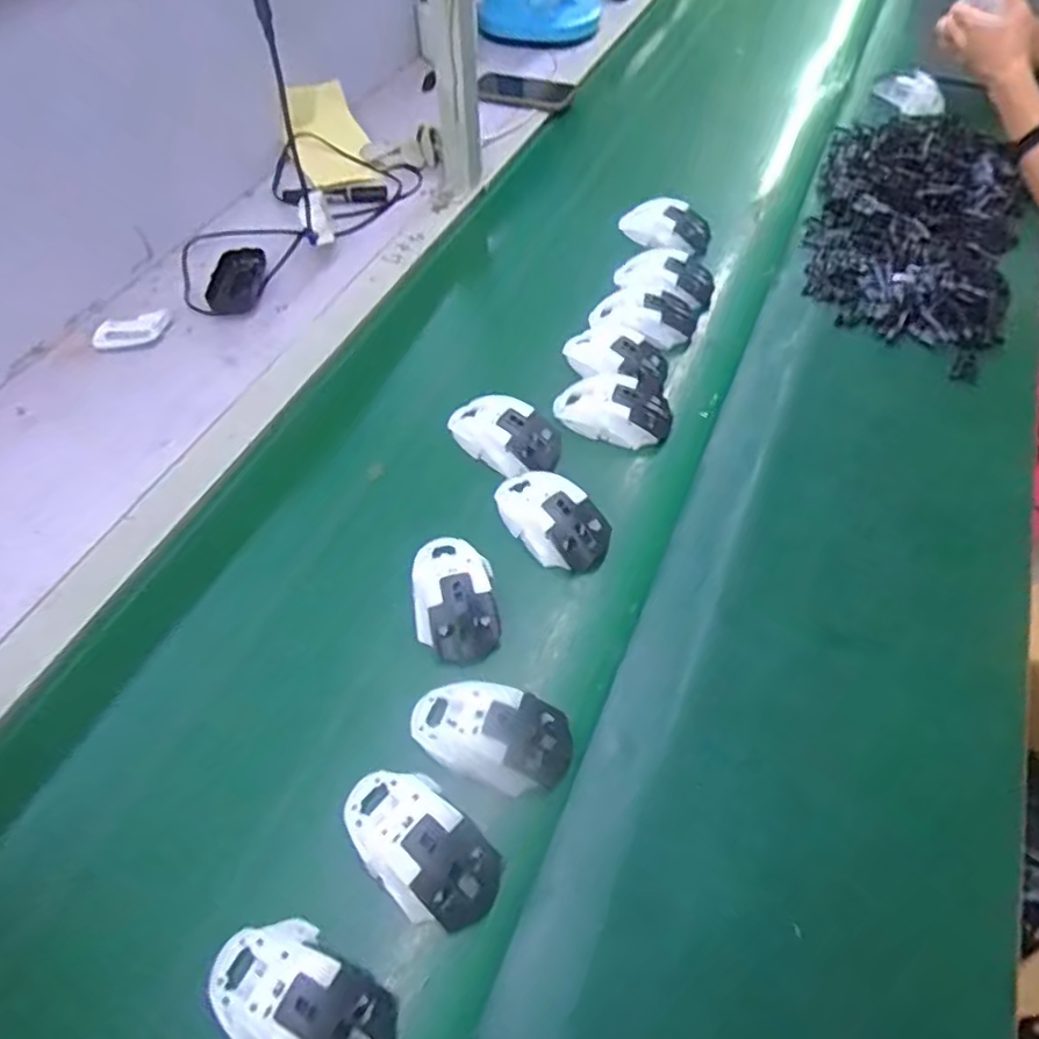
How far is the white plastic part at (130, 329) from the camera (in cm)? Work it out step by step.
Opposite edges: (91, 340), (169, 325)
Actual size ~ 9.3 cm
Size in pixels = sqrt((169 - 91)**2 + (340 - 325)**2) = 79 px
Focal length ~ 700 px
Depth = focal length * actual size / size in pixels = 700 * 9.3 / 79 = 82.4 cm
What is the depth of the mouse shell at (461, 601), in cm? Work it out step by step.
Opposite edges: (446, 537), (462, 666)
Actual size ~ 10.7 cm
Size in pixels = sqrt((462 - 446)**2 + (666 - 537)**2) = 130 px
Depth = focal length * actual size / size in pixels = 700 * 10.7 / 130 = 57.6 cm
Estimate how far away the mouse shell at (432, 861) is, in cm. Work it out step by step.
Opposite edges: (362, 777), (483, 919)
Actual size ~ 12.4 cm
Size in pixels = sqrt((483 - 362)**2 + (919 - 777)**2) = 187 px
Depth = focal length * actual size / size in pixels = 700 * 12.4 / 187 = 46.4 cm
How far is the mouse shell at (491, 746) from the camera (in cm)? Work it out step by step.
Opposite edges: (417, 702), (568, 768)
Actual size ~ 12.0 cm
Size in pixels = sqrt((568 - 417)**2 + (768 - 702)**2) = 165 px
Depth = focal length * actual size / size in pixels = 700 * 12.0 / 165 = 50.9 cm
